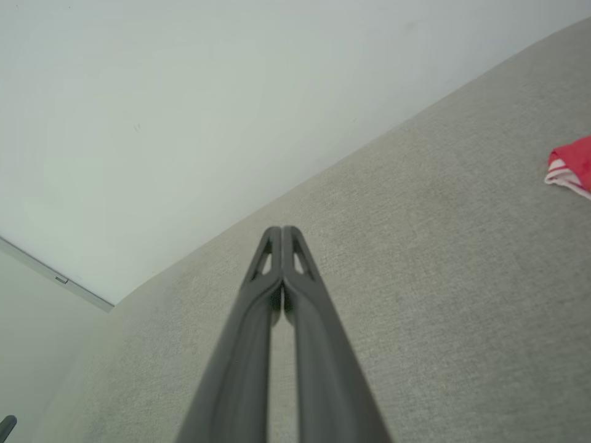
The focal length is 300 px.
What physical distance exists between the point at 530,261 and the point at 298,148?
0.522m

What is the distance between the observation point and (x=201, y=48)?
55.1 centimetres

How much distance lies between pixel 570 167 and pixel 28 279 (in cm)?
128.7

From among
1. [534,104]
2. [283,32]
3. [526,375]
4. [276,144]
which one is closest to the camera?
[526,375]

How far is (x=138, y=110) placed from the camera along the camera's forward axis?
0.627 meters

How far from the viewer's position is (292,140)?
654 millimetres

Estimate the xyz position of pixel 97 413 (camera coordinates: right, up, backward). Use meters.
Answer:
(-0.274, -0.267, -0.393)

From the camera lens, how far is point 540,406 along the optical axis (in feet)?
0.508

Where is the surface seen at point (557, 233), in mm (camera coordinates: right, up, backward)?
(172, -8, -201)

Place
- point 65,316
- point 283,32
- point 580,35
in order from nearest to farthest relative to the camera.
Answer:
point 580,35, point 283,32, point 65,316

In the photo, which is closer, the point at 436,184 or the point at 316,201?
the point at 436,184

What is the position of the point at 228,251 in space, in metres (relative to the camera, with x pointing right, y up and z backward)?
(-0.109, -0.049, -0.483)

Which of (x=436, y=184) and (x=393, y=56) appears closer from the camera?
(x=436, y=184)

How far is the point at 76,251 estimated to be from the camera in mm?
907

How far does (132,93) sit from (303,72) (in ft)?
1.175

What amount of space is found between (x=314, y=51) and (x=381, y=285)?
1.553 ft

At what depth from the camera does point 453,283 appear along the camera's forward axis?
8.67 inches

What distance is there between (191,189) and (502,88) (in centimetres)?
63.9

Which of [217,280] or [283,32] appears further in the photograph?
[283,32]

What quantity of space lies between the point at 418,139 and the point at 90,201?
2.682 feet

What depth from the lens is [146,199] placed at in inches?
30.15

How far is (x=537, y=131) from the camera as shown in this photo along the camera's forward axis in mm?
268

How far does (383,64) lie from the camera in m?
0.559
